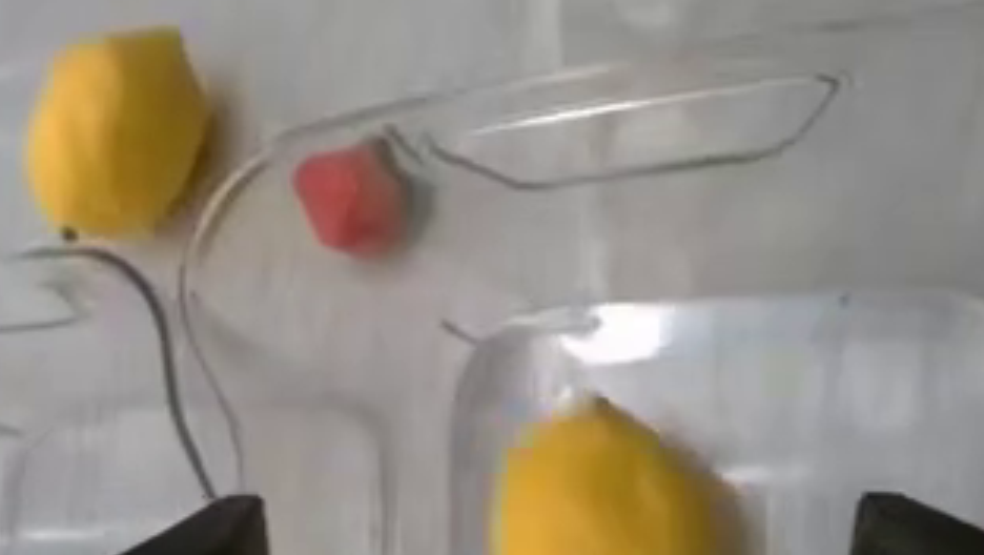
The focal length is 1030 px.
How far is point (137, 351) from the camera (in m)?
0.339
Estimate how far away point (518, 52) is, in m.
0.306
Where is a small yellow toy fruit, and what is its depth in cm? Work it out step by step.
Location: (124, 111)
Edges: (118, 36), (118, 234)
Size in pixels = 234 - 36 = 198 px
Actual size ≈ 6.0 cm
Distance = focal length · actual size / size in pixels = 1030 · 6.0 / 198 = 31.2 cm
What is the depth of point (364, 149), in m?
0.304
